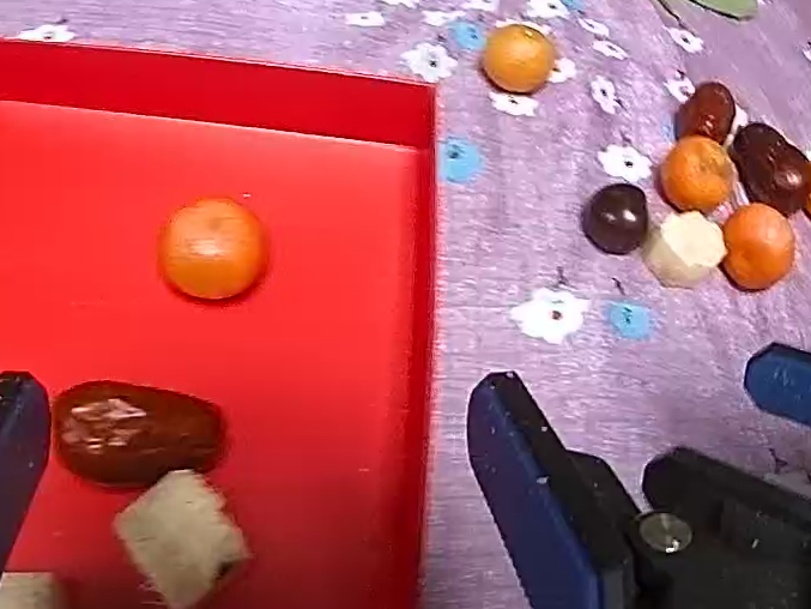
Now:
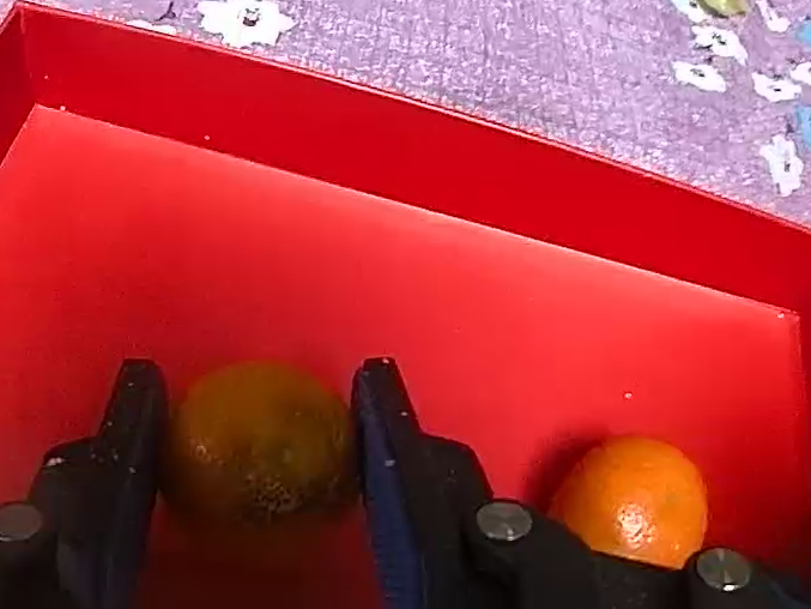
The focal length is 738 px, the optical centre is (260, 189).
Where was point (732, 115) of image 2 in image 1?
[389, 38]
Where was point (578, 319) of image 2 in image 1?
[218, 157]
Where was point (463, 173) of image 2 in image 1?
[135, 83]
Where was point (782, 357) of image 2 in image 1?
[395, 173]
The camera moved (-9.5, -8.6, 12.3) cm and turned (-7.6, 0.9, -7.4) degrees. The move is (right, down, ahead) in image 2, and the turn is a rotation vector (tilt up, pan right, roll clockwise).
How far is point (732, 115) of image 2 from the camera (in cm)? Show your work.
Same point in image 1: (389, 38)
Lens distortion: too large to triangulate
Depth ≈ 21.9 cm
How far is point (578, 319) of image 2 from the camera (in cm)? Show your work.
Same point in image 1: (218, 157)
Lens distortion: too large to triangulate
Depth ≈ 16.7 cm
